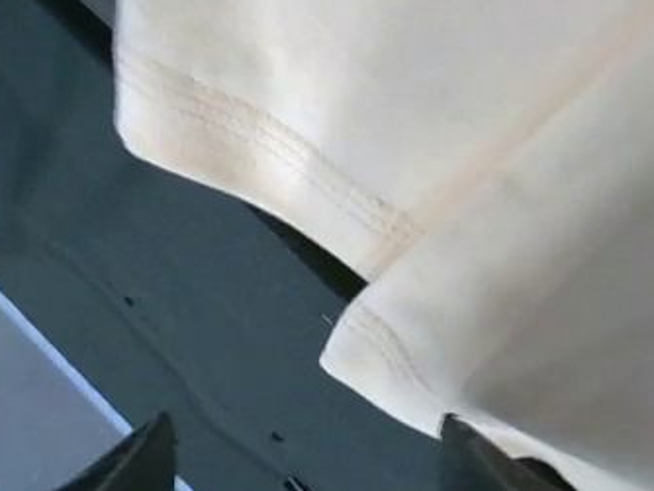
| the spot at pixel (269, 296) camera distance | 0.188 metres. |
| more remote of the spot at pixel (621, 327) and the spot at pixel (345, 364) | The spot at pixel (345, 364). |
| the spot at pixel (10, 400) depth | 0.306 metres. |
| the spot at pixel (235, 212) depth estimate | 0.182 metres. |
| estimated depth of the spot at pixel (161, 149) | 0.174 metres. |
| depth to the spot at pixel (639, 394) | 0.137 metres. |
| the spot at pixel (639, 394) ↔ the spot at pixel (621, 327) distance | 0.013 metres. |
